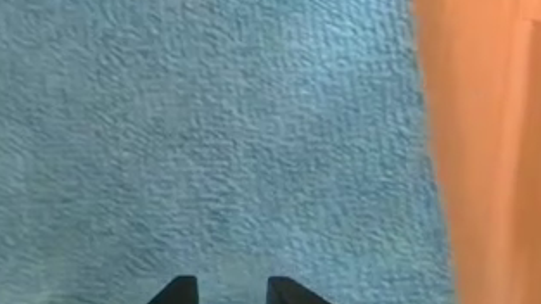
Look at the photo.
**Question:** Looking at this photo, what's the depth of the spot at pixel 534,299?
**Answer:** 0.154 metres.

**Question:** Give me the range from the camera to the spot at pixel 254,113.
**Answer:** 0.138 metres or so.

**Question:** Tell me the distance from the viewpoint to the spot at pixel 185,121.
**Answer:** Somewhere near 0.134 metres.

